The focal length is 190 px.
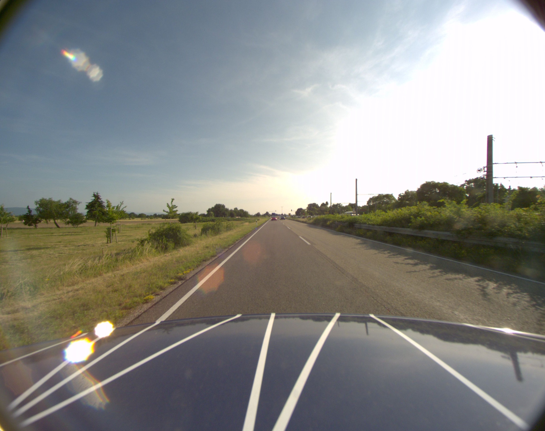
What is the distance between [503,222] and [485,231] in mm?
531

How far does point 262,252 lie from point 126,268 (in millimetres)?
6114

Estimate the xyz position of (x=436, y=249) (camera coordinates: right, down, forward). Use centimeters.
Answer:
(630, 121, 738)

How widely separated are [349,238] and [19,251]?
2506 centimetres

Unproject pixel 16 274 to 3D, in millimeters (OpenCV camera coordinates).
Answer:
(-11925, 2623, 8877)

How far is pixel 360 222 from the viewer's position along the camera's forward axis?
1460 centimetres

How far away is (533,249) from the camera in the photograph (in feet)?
15.5

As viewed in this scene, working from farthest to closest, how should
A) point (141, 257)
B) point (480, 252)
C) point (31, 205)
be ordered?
point (31, 205) → point (141, 257) → point (480, 252)

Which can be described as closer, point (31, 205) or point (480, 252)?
point (480, 252)

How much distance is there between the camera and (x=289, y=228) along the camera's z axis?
77.9 feet

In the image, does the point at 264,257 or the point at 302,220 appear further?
the point at 302,220

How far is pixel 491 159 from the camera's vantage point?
20.0 metres

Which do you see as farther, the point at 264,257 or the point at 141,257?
the point at 141,257

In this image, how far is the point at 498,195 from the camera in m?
40.6

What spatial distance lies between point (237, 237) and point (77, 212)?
57.4 metres

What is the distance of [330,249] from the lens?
9.01 m

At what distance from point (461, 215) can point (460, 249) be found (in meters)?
1.89

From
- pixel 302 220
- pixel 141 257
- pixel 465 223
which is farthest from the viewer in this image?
pixel 302 220

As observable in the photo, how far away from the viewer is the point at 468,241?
622 centimetres

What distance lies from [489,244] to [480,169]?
23.0 metres

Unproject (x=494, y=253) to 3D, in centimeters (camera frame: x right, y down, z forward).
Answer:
(644, 106, 558)

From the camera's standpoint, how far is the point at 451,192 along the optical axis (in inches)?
1455

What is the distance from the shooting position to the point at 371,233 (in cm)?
1289
